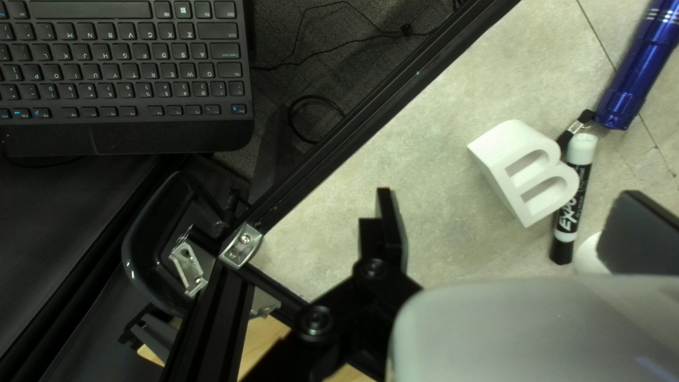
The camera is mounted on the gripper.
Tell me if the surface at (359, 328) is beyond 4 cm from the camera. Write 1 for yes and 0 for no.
1
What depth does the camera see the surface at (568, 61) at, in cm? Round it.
~26 cm
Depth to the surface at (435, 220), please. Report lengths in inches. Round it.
~12 in
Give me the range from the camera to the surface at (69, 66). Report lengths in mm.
~398 mm
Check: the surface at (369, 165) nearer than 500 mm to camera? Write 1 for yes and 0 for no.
1
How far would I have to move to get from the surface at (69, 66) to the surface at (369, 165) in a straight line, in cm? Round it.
~35 cm
